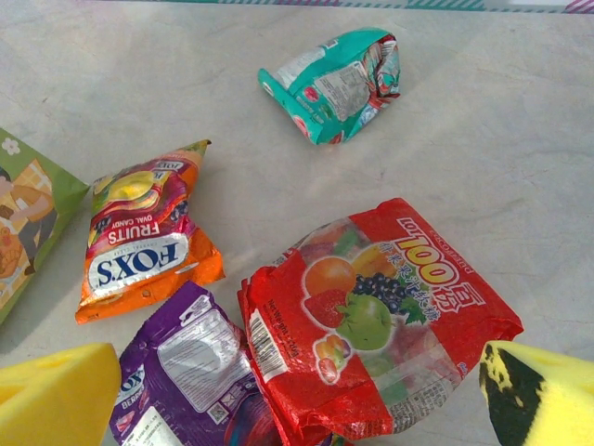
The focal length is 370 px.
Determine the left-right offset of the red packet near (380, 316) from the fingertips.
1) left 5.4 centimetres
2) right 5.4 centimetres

2

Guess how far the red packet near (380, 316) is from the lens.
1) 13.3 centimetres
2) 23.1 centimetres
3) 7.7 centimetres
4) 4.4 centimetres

2

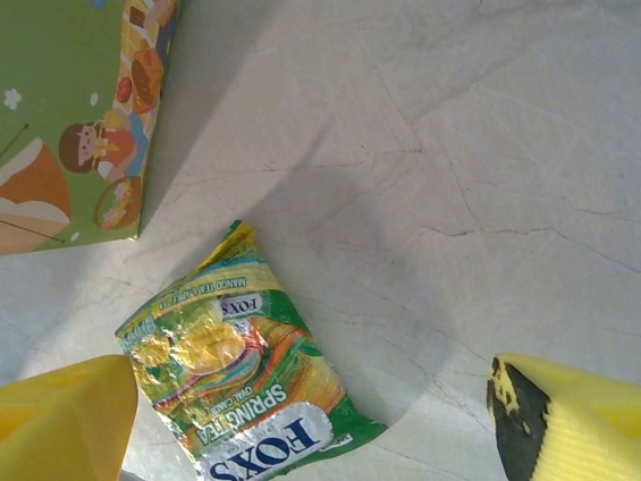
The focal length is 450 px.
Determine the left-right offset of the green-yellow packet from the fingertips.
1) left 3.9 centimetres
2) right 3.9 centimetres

1

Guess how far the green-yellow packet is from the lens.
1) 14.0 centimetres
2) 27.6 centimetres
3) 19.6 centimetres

2

